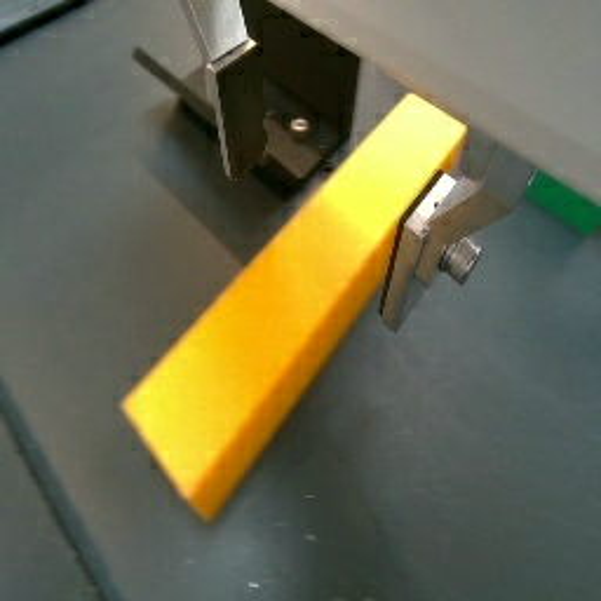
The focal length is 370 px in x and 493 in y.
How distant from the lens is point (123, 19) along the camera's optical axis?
1.063 feet

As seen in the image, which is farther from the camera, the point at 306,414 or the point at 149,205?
the point at 149,205

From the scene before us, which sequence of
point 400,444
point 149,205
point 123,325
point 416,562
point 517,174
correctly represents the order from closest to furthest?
point 517,174 < point 416,562 < point 400,444 < point 123,325 < point 149,205

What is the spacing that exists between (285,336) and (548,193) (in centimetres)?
18.8

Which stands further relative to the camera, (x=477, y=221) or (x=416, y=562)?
(x=416, y=562)

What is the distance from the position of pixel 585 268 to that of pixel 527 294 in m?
0.042

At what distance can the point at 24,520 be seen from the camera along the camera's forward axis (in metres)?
0.139

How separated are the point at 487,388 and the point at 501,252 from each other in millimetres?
70

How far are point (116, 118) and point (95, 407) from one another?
0.554 feet

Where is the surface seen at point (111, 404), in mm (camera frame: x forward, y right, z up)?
(172, -86, -37)

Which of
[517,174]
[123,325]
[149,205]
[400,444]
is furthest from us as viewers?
[149,205]

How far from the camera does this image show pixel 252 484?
0.517ft

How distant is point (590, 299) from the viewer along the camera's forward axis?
200 mm

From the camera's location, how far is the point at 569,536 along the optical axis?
0.150 m

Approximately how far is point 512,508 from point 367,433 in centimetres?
6.4

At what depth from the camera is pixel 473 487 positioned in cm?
15.8

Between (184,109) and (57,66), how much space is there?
0.117 metres

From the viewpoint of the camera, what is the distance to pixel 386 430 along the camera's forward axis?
0.168m

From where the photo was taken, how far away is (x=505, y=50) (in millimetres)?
49

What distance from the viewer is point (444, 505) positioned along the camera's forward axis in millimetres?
154

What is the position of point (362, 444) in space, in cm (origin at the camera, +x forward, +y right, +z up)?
(16.5, 3.1, -4.9)

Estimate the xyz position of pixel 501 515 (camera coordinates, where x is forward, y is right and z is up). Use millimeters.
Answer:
(153, 87, -68)

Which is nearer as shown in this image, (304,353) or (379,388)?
(304,353)
